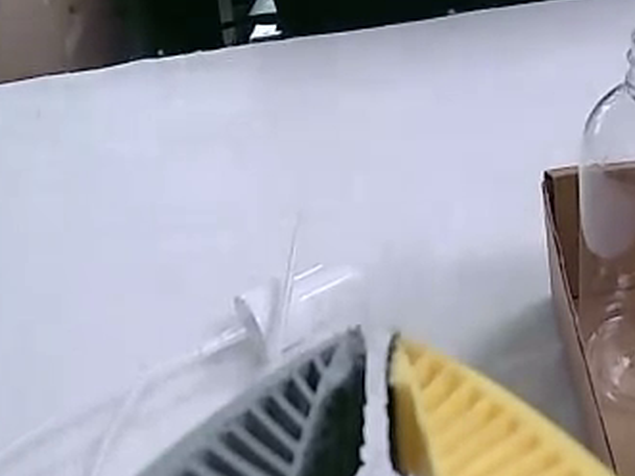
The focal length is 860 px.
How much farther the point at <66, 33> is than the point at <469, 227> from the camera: one hundred nine centimetres.
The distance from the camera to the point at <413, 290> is thirty-one centimetres.
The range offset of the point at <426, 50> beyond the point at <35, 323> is ten centimetres.
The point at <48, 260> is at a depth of thirty-seven centimetres.
